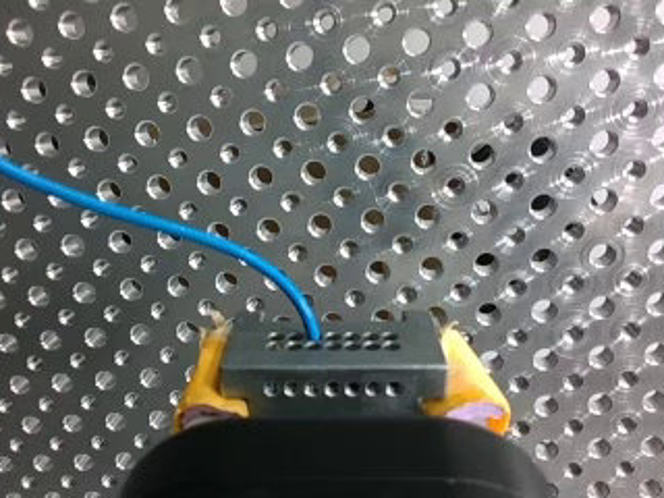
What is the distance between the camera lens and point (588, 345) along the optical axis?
0.781ft

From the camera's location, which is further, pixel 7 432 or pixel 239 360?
pixel 7 432

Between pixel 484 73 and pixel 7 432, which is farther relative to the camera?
pixel 7 432

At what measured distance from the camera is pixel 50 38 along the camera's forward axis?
22.7cm

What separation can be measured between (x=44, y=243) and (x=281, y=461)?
0.674 feet

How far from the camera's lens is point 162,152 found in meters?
0.23

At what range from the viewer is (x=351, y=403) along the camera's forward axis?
11.1 cm

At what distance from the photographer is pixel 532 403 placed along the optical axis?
24.7cm

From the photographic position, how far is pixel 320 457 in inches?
3.11

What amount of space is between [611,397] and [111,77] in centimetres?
22.3

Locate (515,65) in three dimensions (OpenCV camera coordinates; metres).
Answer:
(0.062, -0.062, 0.213)

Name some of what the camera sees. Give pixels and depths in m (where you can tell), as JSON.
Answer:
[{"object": "blue cable", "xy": [119, 212]}, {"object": "grey connector", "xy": [333, 364], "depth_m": 0.110}]

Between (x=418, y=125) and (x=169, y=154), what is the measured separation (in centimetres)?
9.2

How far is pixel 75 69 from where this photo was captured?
0.751ft

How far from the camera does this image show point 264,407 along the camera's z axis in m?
0.11

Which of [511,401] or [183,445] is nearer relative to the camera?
[183,445]

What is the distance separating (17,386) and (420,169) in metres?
0.20

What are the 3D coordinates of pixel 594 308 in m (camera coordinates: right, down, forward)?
(0.097, 0.022, 0.234)
